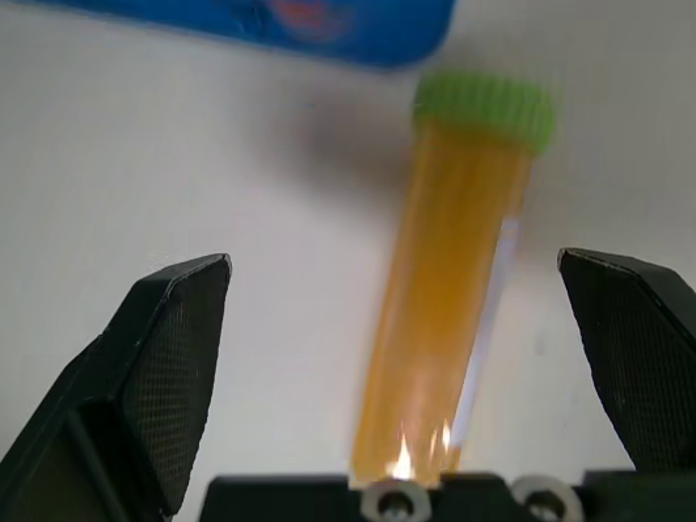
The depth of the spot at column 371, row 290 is 15.3 centimeters.
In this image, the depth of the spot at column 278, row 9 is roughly 13.2 centimeters.
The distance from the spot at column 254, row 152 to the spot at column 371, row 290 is 5.4 centimeters.
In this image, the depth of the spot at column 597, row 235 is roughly 13.6 centimeters.
